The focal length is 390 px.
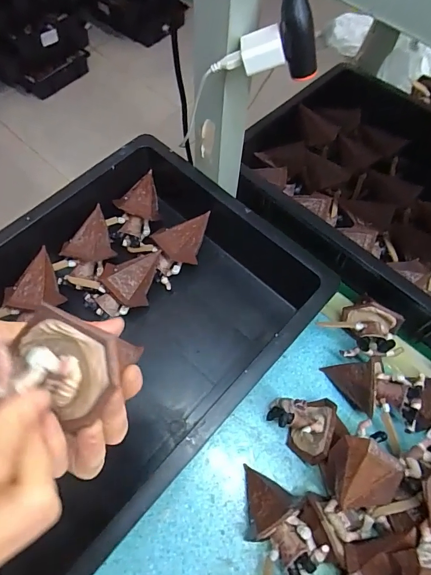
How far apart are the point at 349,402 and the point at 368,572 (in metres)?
0.16

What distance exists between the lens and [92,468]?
0.21 m

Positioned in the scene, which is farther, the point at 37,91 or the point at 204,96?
the point at 37,91

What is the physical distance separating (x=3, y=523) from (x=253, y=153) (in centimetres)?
53.2

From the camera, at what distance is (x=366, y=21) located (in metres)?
0.70

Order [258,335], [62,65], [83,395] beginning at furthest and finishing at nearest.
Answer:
[62,65]
[258,335]
[83,395]

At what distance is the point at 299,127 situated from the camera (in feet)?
1.88

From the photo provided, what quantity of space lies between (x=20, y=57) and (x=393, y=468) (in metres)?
1.73

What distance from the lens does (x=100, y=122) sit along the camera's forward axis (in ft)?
5.55

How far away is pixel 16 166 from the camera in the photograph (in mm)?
1641

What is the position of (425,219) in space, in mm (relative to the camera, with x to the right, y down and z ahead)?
(298, -97, 544)

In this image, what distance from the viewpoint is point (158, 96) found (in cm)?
175.4

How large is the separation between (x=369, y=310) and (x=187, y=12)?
1.81m

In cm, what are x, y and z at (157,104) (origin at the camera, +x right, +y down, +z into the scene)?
(-26.6, -83.9, 174.1)

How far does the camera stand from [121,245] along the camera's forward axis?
0.50m

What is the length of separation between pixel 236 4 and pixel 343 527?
1.499 ft

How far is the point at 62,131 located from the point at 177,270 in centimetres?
145.0

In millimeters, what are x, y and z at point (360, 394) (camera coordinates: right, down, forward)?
(159, 117, 425)

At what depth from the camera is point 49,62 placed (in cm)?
149.7

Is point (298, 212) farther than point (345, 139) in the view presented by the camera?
No

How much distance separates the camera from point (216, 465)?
0.42 meters

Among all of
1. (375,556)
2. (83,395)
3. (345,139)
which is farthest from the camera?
(345,139)

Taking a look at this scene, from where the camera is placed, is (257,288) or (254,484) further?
(257,288)
